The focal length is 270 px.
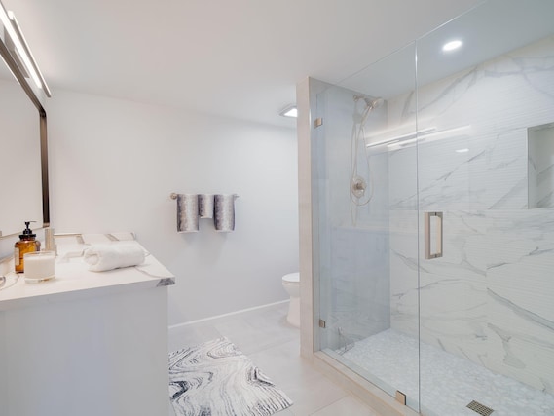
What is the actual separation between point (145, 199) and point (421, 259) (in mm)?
2405

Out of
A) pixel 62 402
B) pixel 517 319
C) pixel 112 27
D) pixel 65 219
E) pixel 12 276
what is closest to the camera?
pixel 62 402

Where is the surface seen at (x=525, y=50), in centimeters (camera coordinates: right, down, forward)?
(153, -97, 169)

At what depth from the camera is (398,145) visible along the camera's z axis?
7.01 ft

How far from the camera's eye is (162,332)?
3.76ft

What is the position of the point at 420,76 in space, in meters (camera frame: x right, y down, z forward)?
(1.00, -0.92, 1.91)

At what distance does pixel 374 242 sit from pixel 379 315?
63 cm

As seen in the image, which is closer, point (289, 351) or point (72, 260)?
point (72, 260)

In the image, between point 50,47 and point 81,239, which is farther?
point 81,239

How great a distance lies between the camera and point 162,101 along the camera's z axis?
2440 mm

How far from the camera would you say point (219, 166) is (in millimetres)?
2821

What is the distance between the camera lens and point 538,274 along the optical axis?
1677 mm

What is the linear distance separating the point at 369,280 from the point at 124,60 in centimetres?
241

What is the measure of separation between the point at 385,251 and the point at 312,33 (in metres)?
1.66

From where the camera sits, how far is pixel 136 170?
2.44 m

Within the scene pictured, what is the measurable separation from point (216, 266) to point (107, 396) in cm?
176

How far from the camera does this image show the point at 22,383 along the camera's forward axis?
0.93 m

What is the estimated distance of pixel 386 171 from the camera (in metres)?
2.16

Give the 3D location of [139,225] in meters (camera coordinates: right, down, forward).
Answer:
(-1.24, 0.16, 2.44)

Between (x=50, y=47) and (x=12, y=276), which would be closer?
(x=12, y=276)

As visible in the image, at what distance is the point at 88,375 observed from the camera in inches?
40.3

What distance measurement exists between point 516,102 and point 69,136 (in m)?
3.23

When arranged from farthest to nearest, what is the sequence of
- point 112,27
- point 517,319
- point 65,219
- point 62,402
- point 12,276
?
point 65,219 > point 517,319 > point 112,27 > point 12,276 > point 62,402
